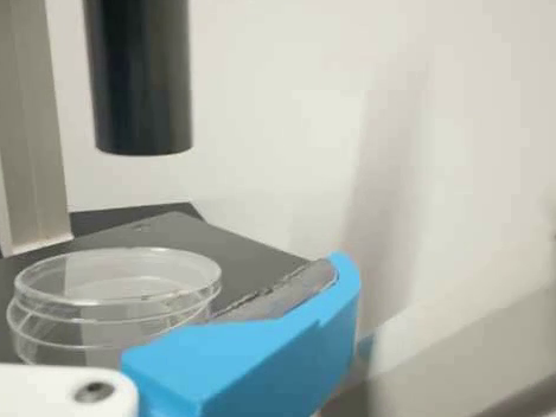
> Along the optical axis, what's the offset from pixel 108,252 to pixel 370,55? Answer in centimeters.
9.4 cm
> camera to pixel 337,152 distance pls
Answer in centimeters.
42.8 cm
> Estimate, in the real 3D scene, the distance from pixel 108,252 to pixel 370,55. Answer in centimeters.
23.4 cm
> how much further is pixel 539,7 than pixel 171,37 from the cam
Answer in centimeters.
5.8 cm
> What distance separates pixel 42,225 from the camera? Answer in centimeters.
36.4 cm
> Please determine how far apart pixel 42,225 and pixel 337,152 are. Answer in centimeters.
23.1 cm
